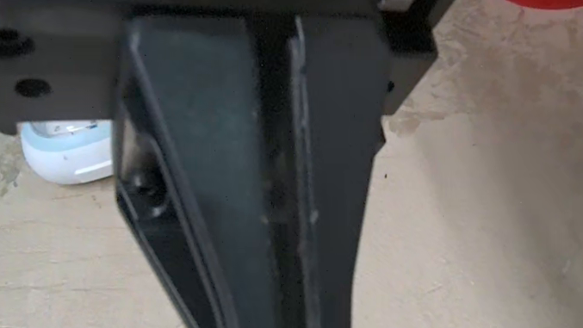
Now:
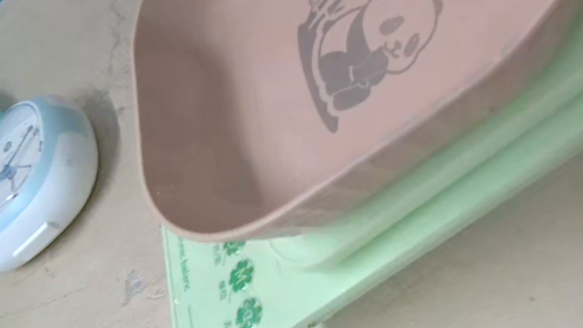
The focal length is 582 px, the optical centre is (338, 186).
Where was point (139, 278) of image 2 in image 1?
hidden
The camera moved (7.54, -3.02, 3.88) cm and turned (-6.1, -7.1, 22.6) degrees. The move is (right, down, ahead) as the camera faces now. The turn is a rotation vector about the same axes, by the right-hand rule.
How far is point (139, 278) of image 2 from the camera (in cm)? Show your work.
Match in image 1: hidden, so can't triangulate
Depth by eye ≈ 32.1 cm
